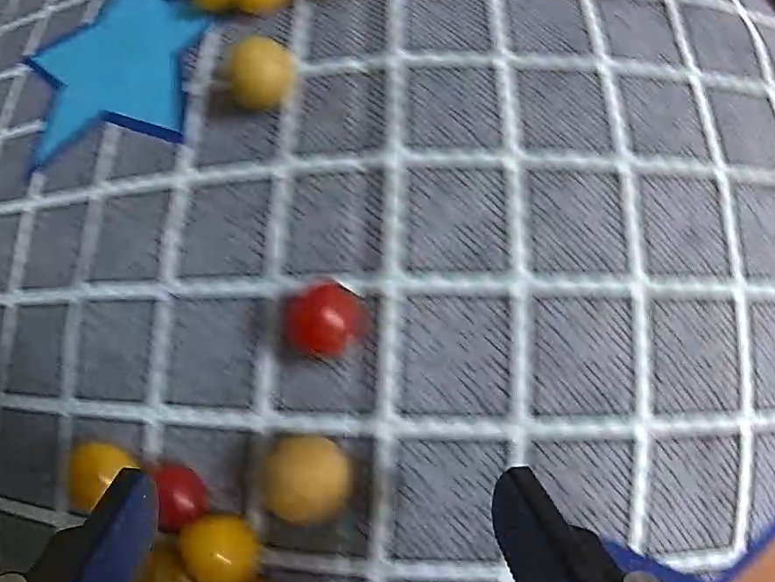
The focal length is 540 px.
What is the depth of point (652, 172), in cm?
15.1
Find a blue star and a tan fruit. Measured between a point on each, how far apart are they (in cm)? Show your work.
Blue star: pixel (118, 67), depth ~ 21.2 cm
Tan fruit: pixel (306, 478), depth ~ 14.1 cm
Difference in the image plane ~ 18.3 cm
Depth difference = 21.2 - 14.1 = 7.1 cm
Straight-line distance = sqrt(difference in the image plane**2 + depth difference**2) = sqrt(18.3**2 + 7.1**2) = 19.6 cm
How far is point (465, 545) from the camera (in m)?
0.146
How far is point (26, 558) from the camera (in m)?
0.178
